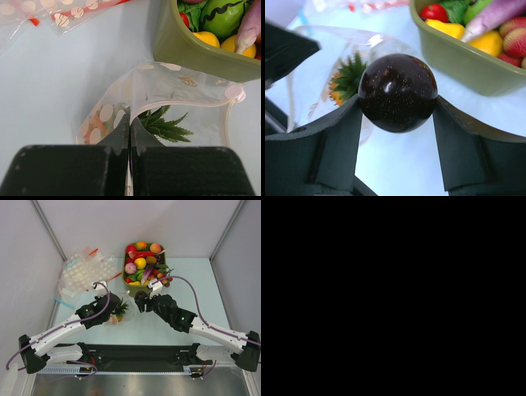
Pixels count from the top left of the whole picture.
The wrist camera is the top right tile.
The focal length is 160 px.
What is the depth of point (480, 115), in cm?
38.6
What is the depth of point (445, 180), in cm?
10.7
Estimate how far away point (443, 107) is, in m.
0.112
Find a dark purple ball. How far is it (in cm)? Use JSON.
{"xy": [397, 92], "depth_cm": 11.4}
